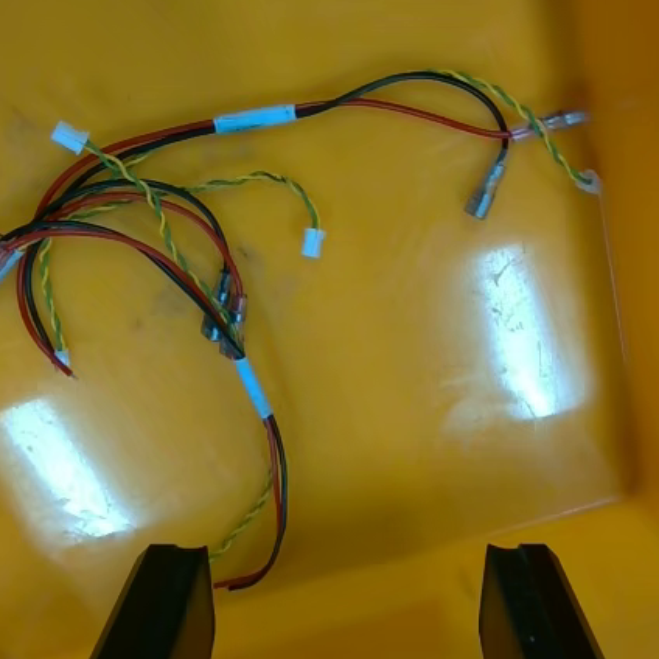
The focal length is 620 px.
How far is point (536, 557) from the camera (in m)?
0.10
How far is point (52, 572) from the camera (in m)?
0.23
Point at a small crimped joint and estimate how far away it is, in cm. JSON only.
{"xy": [233, 311], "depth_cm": 19.0}
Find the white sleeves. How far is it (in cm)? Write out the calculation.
Location: (254, 118)
Endpoints: (215, 125), (293, 113)
Apparent span = sqrt((293 - 215)^2 + (125 - 113)^2) = 79 px
Physical span: about 2.2 cm
Distance = focal length * physical span / apparent span = 620 * 2.2 / 79 = 17.3 cm
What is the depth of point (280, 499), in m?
0.22
